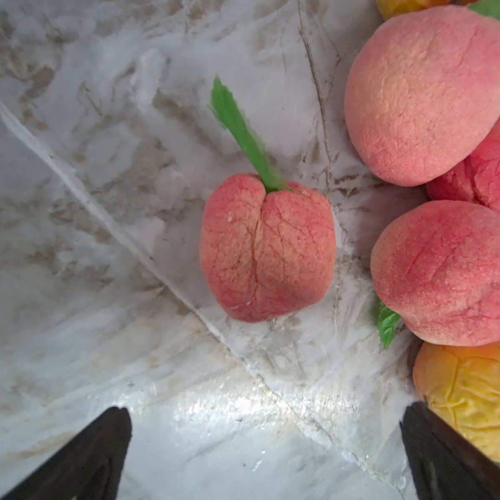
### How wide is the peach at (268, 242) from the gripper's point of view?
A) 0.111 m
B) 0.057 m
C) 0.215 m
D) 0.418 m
B) 0.057 m

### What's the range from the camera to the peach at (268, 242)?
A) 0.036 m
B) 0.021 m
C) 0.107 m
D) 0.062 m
C) 0.107 m

